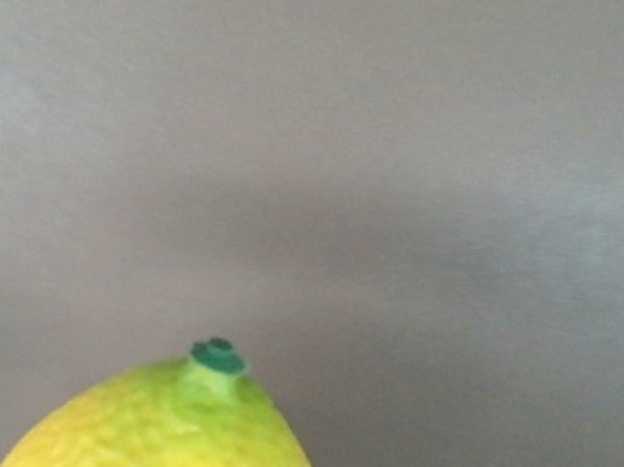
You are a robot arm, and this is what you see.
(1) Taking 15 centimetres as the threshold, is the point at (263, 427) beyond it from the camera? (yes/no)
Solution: No.
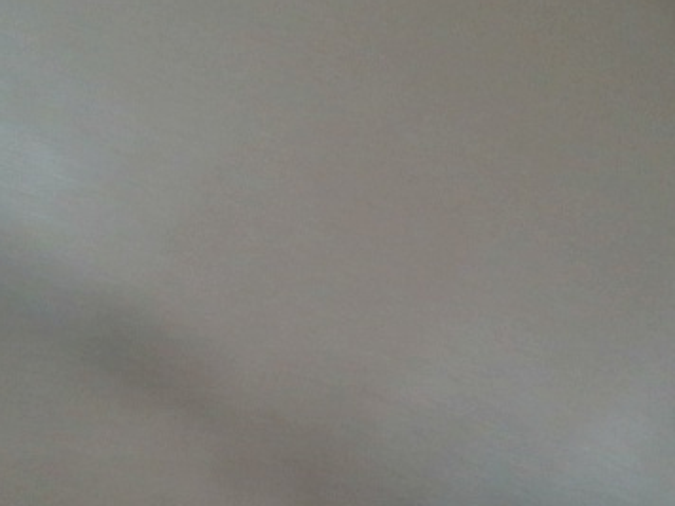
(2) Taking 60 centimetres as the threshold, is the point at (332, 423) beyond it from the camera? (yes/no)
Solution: No.
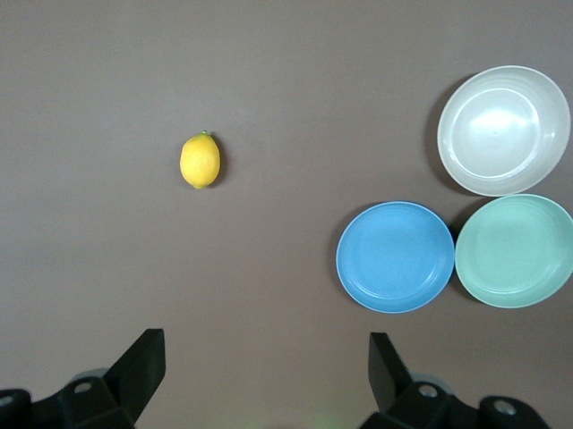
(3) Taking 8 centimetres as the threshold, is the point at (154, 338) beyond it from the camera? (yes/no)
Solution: Yes.
